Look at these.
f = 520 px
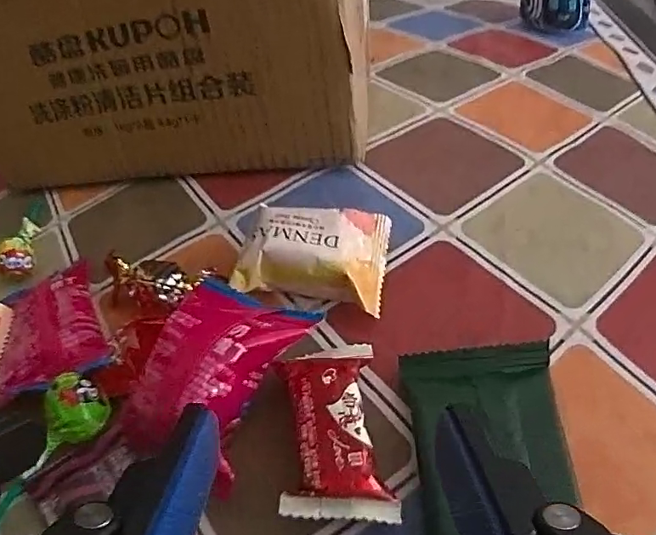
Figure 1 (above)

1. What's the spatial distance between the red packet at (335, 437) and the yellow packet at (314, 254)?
2.8 inches
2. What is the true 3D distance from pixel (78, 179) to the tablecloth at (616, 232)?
11.6 inches
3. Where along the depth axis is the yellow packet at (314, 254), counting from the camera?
7.6 inches
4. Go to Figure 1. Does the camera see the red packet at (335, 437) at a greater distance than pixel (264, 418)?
no
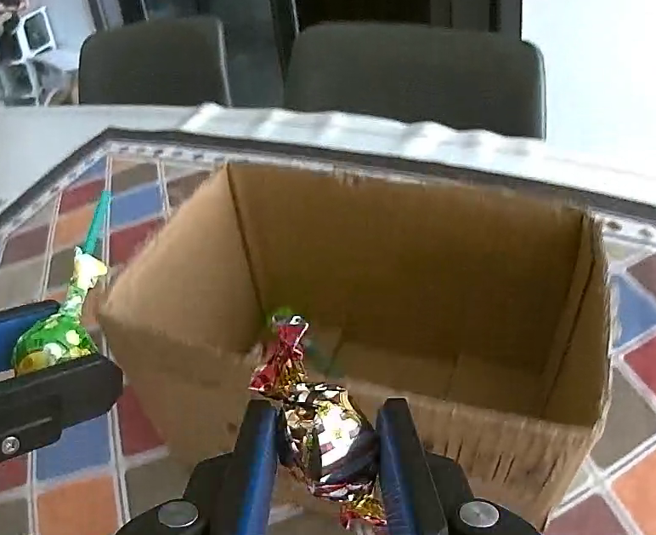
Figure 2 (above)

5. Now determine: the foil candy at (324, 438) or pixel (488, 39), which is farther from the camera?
pixel (488, 39)
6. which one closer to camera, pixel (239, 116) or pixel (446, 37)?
pixel (446, 37)
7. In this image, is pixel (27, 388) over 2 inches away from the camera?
yes
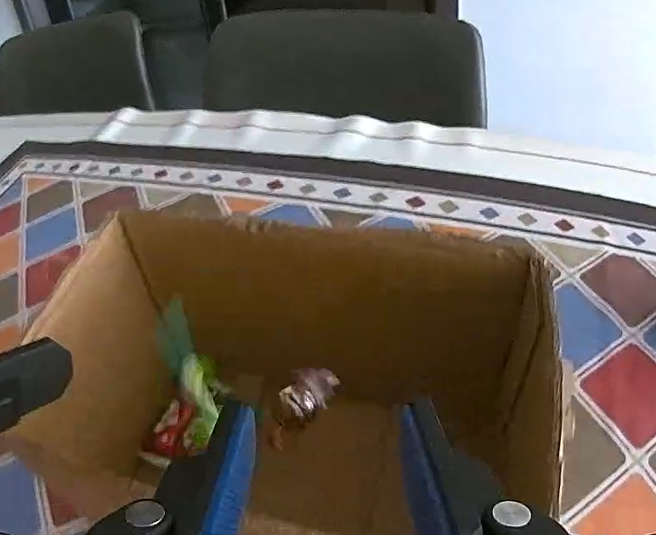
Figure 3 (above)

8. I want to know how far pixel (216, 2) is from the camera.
57.2 inches
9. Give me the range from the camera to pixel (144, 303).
12.6 inches
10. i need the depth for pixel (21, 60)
32.6 inches
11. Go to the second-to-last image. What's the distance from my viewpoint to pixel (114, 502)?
12.6 inches
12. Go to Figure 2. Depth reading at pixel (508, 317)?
12.8 inches
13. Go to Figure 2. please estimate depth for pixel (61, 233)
22.8 inches
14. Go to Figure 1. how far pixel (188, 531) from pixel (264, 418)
3.4 inches
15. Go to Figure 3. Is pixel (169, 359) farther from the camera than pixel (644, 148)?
no
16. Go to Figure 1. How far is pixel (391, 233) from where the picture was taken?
9.2 inches
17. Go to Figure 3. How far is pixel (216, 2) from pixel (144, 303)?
56.3 inches
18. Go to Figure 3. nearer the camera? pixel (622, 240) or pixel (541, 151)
pixel (622, 240)
